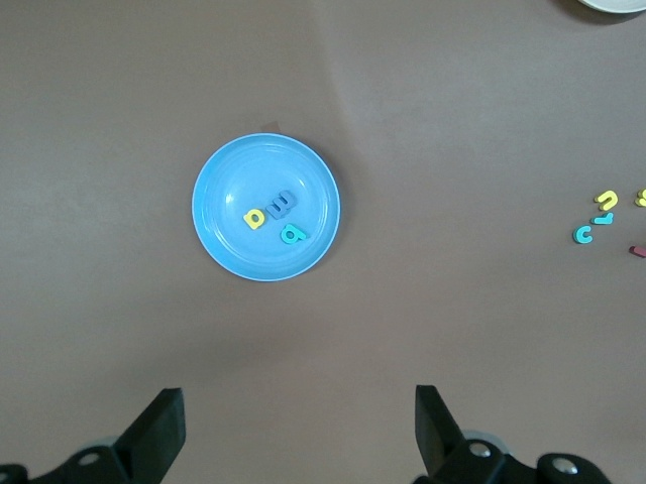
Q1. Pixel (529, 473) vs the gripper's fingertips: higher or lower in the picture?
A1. Lower.

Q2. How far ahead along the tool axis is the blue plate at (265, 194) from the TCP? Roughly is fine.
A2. 38 centimeters.

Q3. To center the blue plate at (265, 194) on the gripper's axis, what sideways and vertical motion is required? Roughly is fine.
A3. Left 7 centimeters, then up 10 centimeters.

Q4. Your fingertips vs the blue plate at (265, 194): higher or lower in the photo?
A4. Lower.

